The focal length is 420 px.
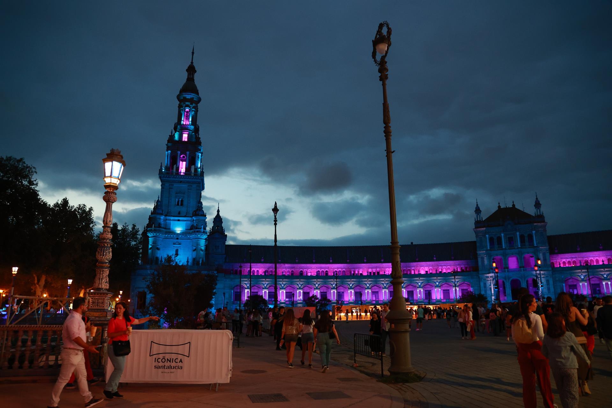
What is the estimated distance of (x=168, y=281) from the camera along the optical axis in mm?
40719

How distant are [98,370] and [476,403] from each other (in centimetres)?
882

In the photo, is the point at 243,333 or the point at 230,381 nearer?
the point at 230,381

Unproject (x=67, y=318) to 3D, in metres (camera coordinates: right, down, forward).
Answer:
(-4.54, 2.17, 7.90)

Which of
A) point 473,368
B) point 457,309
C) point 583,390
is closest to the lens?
point 583,390

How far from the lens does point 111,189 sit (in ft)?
36.4

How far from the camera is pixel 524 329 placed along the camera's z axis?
733cm

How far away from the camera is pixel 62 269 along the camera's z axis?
47906mm

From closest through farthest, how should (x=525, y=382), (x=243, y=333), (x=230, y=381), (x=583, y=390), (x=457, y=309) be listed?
(x=525, y=382) → (x=583, y=390) → (x=230, y=381) → (x=243, y=333) → (x=457, y=309)

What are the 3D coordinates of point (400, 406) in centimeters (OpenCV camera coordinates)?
(184, 397, 813)

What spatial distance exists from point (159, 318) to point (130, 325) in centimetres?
174

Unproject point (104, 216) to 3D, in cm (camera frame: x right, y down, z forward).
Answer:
(-525, 34, 1083)

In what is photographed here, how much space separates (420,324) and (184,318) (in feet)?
70.3

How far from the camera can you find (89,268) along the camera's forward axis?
6016cm

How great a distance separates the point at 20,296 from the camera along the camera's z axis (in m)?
21.9

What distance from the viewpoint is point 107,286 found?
36.8 ft

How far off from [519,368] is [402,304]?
16.5ft

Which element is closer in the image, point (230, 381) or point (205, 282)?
point (230, 381)

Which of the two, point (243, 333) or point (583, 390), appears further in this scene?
point (243, 333)

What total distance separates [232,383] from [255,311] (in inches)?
849

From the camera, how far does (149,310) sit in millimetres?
54312

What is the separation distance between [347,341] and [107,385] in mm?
18408

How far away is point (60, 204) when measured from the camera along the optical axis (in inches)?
2152
